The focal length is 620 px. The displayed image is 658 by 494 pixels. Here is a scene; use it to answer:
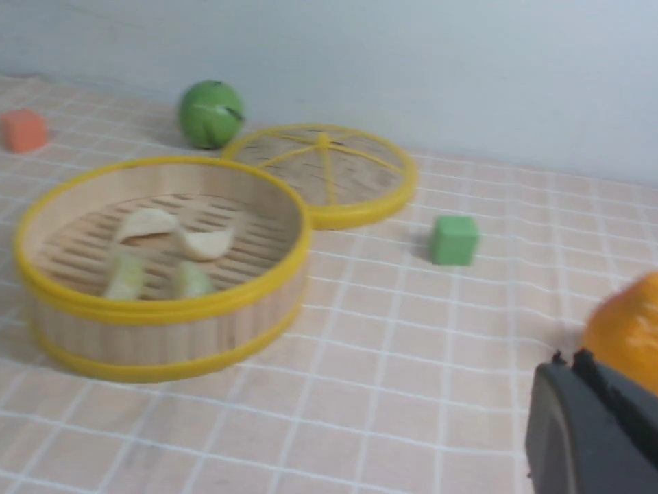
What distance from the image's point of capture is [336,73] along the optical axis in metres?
0.743

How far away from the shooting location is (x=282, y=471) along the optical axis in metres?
0.378

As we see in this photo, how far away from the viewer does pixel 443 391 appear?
0.442 meters

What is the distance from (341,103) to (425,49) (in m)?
0.118

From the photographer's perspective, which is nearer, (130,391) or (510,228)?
(130,391)

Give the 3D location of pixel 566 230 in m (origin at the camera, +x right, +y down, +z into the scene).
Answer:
(0.242, -0.016, 0.638)

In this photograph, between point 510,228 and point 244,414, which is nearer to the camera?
point 244,414

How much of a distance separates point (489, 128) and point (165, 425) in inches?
20.37

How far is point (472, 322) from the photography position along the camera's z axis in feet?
1.669

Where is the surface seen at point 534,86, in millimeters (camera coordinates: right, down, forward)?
(229, -180, 703)

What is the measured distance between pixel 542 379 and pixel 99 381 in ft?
1.266

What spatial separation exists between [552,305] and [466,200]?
18.0 cm

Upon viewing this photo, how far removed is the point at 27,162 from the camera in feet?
2.224

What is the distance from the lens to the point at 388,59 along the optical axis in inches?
28.41

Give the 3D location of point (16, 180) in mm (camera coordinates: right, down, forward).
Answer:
(-323, -69, 646)

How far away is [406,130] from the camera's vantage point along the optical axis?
2.505ft

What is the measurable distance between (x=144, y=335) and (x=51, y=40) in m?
0.574

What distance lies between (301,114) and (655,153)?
0.414 m

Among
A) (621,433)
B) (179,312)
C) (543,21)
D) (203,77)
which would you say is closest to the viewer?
(621,433)

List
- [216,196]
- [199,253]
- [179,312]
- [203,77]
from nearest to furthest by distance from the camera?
[179,312]
[199,253]
[216,196]
[203,77]

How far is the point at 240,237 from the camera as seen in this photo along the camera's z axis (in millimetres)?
537

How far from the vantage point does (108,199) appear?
544 mm

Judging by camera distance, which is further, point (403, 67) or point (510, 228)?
point (403, 67)
